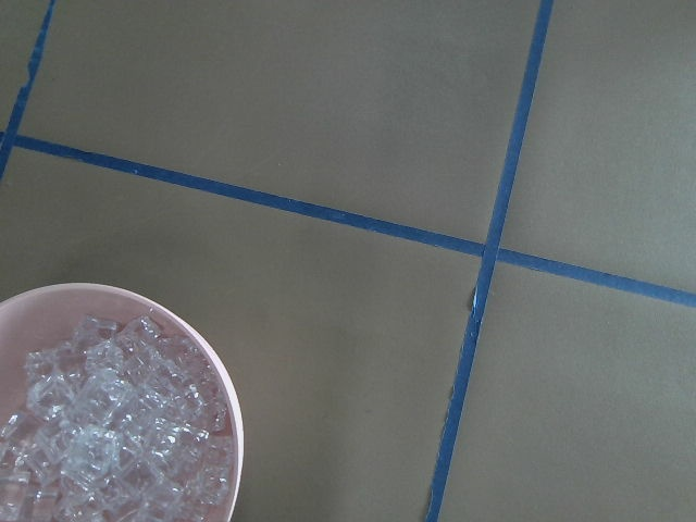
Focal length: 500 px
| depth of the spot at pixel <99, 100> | 42 centimeters |
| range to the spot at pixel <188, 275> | 40 centimeters |
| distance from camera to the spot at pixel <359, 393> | 38 centimeters |
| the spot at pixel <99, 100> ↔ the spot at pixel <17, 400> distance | 24 centimeters |
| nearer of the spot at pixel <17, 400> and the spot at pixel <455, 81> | The spot at pixel <17, 400> |
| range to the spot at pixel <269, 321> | 39 centimeters |
